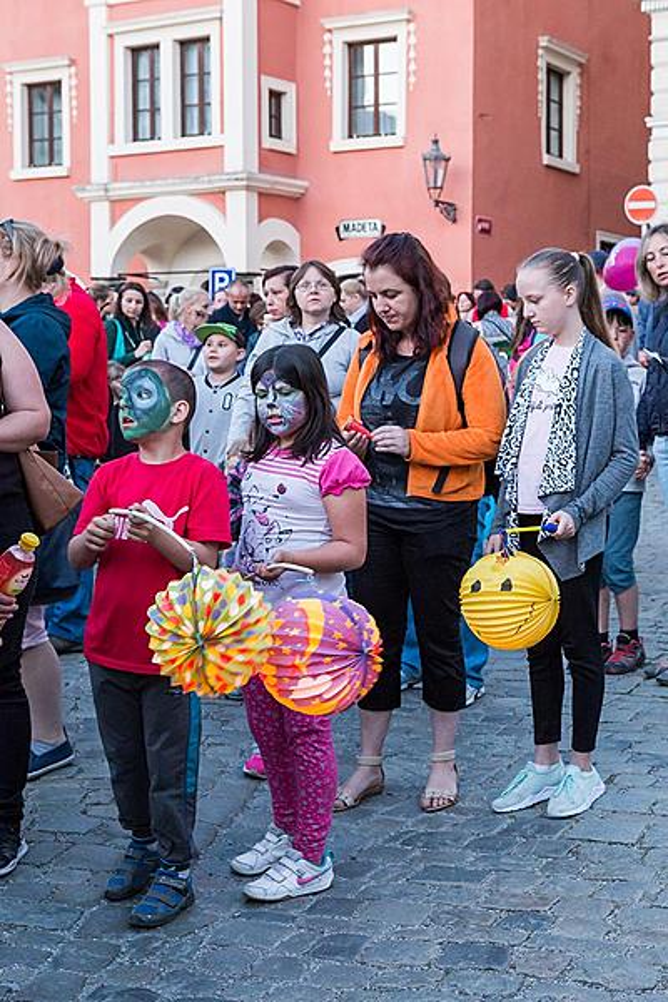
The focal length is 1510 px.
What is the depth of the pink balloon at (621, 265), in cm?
979.7
